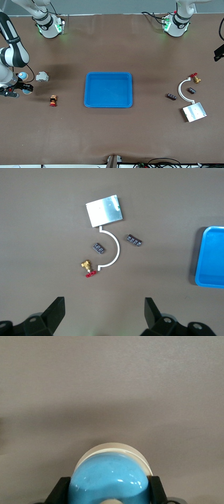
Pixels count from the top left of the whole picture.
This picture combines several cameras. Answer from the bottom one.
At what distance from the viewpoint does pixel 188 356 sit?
8.50 inches

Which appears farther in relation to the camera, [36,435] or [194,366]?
[36,435]

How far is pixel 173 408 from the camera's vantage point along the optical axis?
0.744 feet

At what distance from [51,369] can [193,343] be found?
157mm

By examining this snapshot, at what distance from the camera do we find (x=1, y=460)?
24.6 cm

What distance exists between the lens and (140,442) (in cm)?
23.5

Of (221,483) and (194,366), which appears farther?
(221,483)

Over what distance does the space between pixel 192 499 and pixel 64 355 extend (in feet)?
0.736

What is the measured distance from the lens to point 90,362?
0.222 m

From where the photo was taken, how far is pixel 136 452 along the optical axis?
163 millimetres

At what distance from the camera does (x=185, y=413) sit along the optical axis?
0.227m

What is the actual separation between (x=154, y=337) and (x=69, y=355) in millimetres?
95

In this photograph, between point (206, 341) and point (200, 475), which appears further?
point (200, 475)

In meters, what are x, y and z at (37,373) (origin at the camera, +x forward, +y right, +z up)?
(0.227, -0.082, 0.051)

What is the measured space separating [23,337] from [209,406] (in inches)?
8.60

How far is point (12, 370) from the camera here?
0.747 ft

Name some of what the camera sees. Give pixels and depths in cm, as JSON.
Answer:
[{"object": "blue domed bell", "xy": [110, 492], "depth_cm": 13.1}]

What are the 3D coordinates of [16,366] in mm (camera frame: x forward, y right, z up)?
(227, -105, 59)
